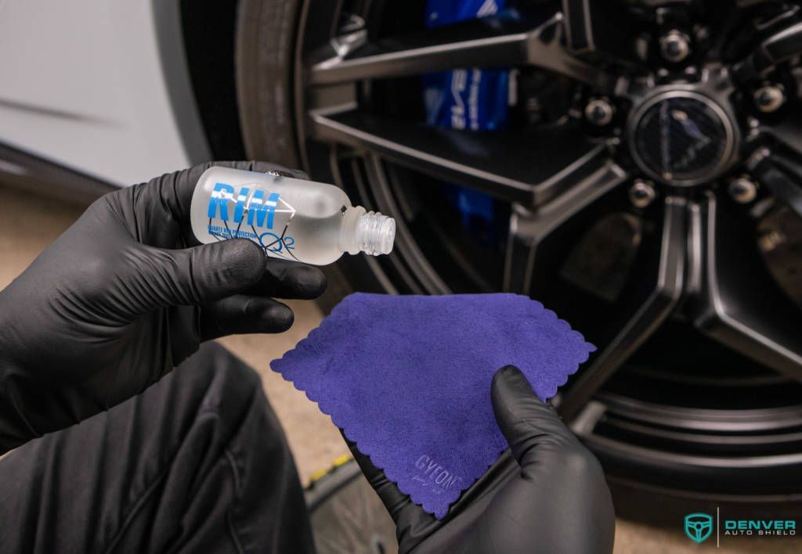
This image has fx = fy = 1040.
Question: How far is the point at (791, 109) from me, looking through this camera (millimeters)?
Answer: 442 mm

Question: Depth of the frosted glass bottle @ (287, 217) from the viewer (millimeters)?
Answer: 383 mm

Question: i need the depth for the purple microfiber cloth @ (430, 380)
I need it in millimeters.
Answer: 410 mm

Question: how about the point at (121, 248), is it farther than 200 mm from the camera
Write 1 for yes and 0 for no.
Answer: 1

